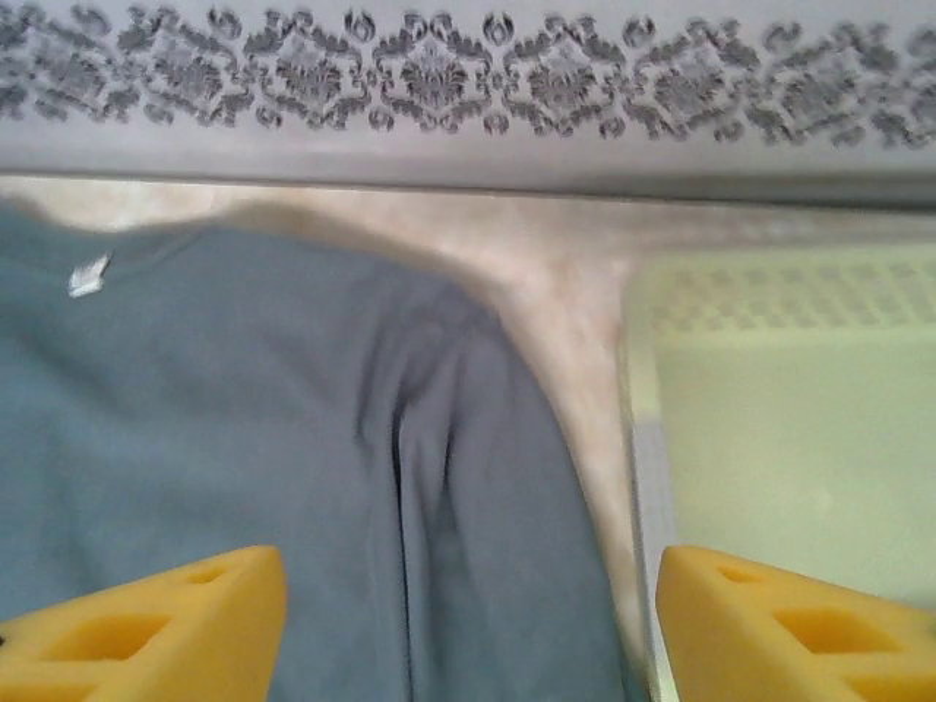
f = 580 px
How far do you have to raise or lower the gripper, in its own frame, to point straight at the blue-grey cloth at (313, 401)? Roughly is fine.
It's 8 cm down.
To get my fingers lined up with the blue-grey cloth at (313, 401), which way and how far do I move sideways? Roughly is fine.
Maybe 8 cm left.
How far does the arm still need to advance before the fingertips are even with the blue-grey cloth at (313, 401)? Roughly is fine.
19 cm in the pointing direction.
